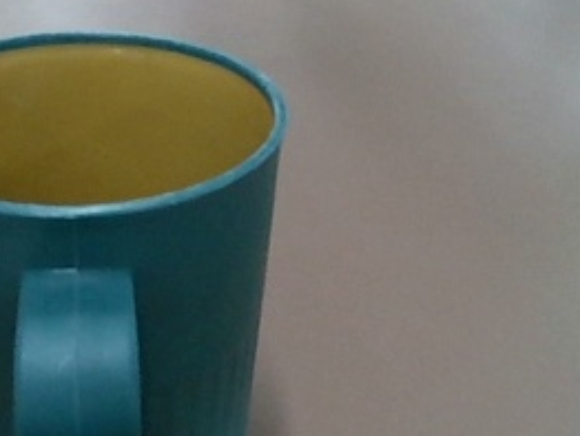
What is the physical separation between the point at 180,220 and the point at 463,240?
230mm

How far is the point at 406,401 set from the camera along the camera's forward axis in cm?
26.2

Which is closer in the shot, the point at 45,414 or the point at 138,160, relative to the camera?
the point at 45,414

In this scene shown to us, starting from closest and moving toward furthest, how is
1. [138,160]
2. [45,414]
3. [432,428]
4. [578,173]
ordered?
[45,414], [138,160], [432,428], [578,173]

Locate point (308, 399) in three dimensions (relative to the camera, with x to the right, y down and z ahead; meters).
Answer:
(0.005, 0.052, 0.253)

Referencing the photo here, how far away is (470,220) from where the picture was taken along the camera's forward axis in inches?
14.67

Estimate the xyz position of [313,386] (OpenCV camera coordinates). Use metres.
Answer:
(0.006, 0.049, 0.258)

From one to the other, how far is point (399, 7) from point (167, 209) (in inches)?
21.53

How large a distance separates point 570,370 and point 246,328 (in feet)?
0.503

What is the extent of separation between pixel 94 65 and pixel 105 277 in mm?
81

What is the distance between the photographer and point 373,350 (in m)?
0.280

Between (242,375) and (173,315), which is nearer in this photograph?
(173,315)

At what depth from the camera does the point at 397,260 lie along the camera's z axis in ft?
1.090

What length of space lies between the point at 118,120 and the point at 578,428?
164mm

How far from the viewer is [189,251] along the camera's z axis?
149 millimetres

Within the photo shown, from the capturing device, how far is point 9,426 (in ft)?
0.511

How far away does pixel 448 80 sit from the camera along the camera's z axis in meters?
0.529

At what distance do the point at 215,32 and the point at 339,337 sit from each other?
0.296m

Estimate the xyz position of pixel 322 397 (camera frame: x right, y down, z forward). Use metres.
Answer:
(0.008, 0.052, 0.255)

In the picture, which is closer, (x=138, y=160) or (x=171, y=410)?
(x=171, y=410)

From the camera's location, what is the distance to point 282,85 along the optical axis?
468mm

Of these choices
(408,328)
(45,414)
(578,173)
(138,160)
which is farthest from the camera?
(578,173)

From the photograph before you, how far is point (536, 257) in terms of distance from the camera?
35.8 centimetres
